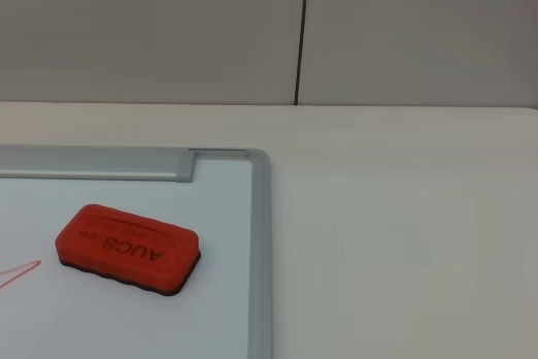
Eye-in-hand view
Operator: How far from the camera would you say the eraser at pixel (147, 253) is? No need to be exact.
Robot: About 46 centimetres
